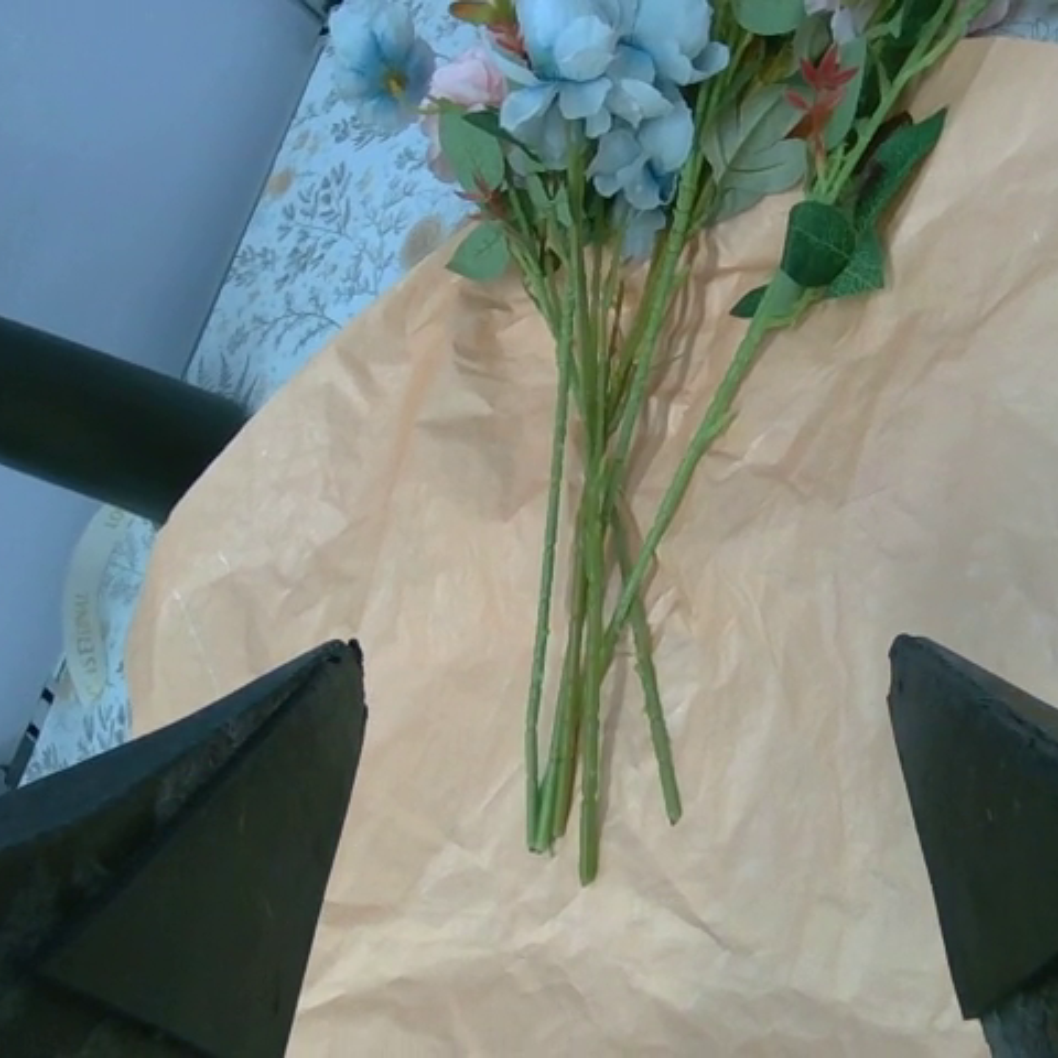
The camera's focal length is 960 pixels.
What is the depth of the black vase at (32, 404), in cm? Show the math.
True size: about 8.1 cm
Edge pixels: (10, 465), (57, 337)
Size in the image = sqrt((57 - 10)^2 + (465 - 337)^2) = 136 px
Depth = focal length * true size / size in the image = 960 * 8.1 / 136 = 57.2 cm
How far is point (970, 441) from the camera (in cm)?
30.7
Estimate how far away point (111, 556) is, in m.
0.717
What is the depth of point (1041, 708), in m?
0.108
